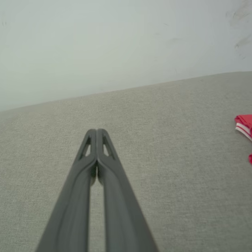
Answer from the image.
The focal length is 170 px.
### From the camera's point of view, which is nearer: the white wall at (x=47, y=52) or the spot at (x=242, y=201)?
the spot at (x=242, y=201)

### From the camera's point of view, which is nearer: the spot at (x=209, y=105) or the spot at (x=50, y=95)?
the spot at (x=209, y=105)

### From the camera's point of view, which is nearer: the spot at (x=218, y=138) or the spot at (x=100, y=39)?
the spot at (x=218, y=138)

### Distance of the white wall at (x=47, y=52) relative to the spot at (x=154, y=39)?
roughly 0.378 m

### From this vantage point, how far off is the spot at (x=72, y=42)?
roughly 0.572 m

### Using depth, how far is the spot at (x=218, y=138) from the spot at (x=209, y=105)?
roughly 0.098 m

